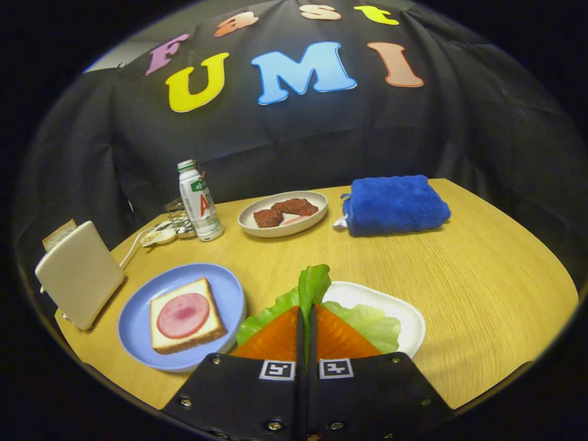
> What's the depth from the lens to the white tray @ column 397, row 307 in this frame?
about 0.165 m
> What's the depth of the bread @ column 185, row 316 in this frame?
about 0.185 m
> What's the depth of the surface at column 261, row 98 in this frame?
about 0.596 m
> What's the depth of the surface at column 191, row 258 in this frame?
about 0.380 m
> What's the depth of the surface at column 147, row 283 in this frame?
about 0.236 m
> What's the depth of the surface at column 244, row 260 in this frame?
about 0.339 m
